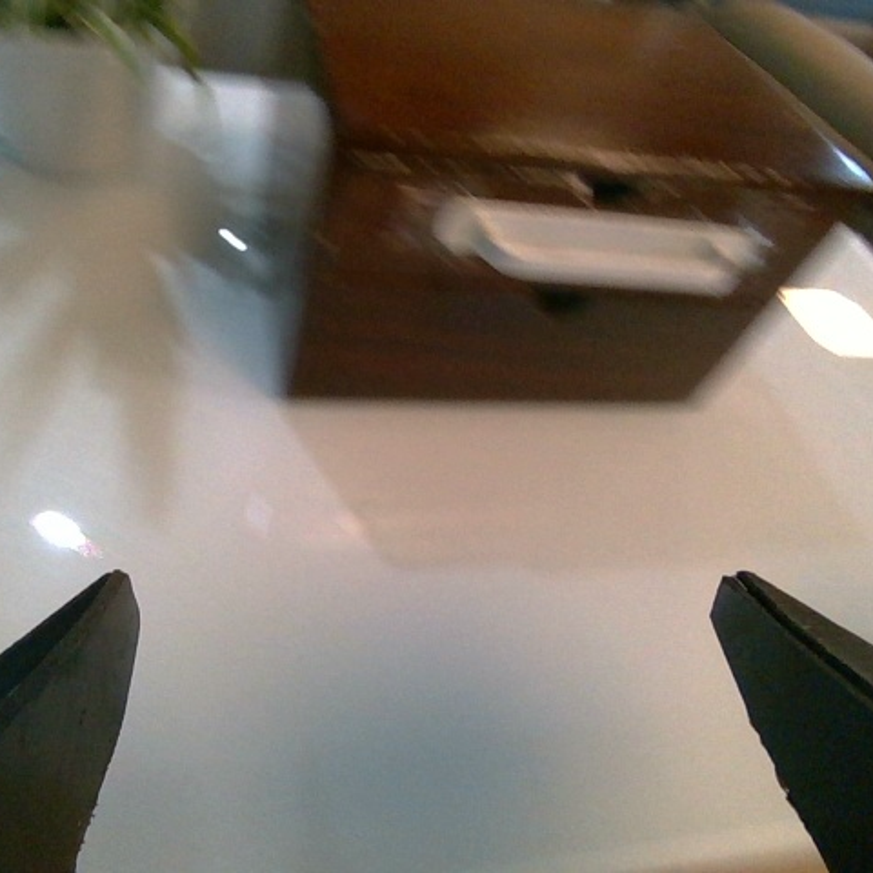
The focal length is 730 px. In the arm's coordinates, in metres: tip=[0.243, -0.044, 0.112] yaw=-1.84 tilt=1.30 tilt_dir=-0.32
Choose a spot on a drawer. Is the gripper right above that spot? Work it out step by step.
Drawer: at (399, 246)
Going straight down, the gripper lands: below the picture
Error right in the picture ~ 0.037 m
Error up in the picture ~ 0.287 m
Picture right, in the arm's axes = (cos(yaw), sin(yaw)) = (cos(-1.84), sin(-1.84)) = (-0.266, -0.964)
Picture up, in the arm's axes = (-sin(yaw), cos(yaw)) = (0.964, -0.266)
Move = error right * picture right + error up * picture up = 0.037 * (-0.266, -0.964) + 0.287 * (0.964, -0.266) = (0.267, -0.112) m
Goal = tip + move = (0.243, -0.044) + (0.267, -0.112) = (0.510, -0.156) m
Distance to move = sqrt(0.267**2 + (-0.112)**2) = 0.290 m
Lined up (within 0.02 m)? 0.290 >= 0.02, so no
